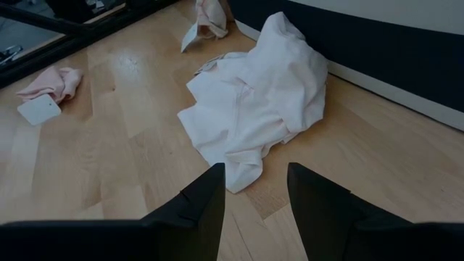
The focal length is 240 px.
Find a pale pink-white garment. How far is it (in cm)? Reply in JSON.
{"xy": [254, 109], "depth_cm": 21.7}
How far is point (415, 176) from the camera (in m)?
0.177
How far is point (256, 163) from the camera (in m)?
0.208
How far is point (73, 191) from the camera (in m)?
0.258
